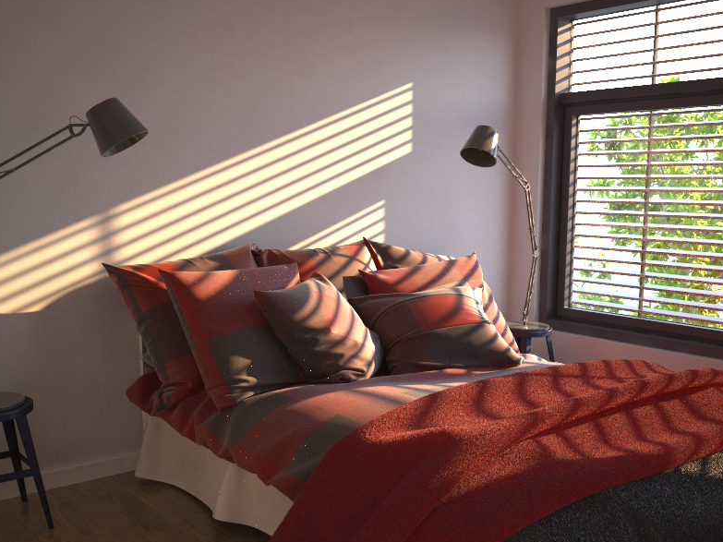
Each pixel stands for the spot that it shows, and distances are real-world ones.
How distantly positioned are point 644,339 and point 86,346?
2.98 meters

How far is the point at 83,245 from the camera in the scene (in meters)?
3.54

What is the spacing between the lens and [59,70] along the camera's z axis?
135 inches

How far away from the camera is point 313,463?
262 cm

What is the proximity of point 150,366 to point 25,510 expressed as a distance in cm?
78

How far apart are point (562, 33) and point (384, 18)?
47.6 inches

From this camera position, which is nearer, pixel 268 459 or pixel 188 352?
pixel 268 459

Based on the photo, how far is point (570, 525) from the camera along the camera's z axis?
6.94ft

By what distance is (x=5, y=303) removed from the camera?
3.36 m

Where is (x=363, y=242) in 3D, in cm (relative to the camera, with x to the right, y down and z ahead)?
(1, -15, 426)

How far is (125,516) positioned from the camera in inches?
127

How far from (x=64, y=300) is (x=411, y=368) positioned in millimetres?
1506

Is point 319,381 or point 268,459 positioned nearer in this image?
point 268,459

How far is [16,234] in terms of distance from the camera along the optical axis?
3.37 metres

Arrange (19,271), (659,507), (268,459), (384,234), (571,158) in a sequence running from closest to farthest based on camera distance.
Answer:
(659,507) → (268,459) → (19,271) → (384,234) → (571,158)

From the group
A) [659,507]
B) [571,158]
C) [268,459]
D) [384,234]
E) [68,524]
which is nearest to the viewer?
[659,507]

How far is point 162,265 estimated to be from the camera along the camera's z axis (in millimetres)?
3529

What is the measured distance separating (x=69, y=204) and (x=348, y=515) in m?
1.96

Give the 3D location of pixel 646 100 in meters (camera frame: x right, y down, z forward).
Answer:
(1.60, -0.96, 4.62)

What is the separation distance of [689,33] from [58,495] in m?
3.89

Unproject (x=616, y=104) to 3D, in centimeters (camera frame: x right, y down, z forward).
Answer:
(147, -95, 474)

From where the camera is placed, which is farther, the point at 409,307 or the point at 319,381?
the point at 409,307

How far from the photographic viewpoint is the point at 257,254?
3872mm
